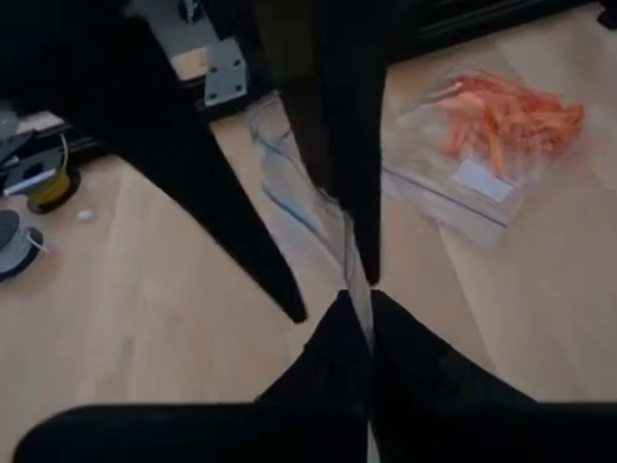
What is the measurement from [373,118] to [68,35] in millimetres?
56

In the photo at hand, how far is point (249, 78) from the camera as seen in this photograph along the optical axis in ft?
1.675

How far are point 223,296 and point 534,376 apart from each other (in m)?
0.234

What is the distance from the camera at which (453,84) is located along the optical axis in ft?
1.374

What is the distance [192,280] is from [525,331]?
26.4 cm

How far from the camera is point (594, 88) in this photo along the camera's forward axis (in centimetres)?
38.7

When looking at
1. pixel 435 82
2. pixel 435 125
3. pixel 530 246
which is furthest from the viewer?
pixel 435 82

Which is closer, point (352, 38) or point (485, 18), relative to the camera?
point (352, 38)

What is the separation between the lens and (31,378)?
377 millimetres

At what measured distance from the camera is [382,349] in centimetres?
8.1

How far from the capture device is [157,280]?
40.3 centimetres

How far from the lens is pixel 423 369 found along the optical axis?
0.218ft

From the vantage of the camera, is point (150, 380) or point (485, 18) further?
point (485, 18)

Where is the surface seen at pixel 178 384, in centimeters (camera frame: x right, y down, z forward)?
(-9.5, 11.2, 33.4)

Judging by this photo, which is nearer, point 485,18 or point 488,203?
point 488,203

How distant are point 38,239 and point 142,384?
0.766 ft

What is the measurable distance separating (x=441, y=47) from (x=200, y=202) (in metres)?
0.468

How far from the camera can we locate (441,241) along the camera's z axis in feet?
1.113

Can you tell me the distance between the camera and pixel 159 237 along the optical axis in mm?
434

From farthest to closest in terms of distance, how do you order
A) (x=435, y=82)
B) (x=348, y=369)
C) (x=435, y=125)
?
1. (x=435, y=82)
2. (x=435, y=125)
3. (x=348, y=369)

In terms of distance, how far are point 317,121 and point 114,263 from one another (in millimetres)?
387

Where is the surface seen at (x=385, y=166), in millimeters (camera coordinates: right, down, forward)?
(69, -58, 397)

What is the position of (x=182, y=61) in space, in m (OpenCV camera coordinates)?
(-0.172, -0.233, 0.625)
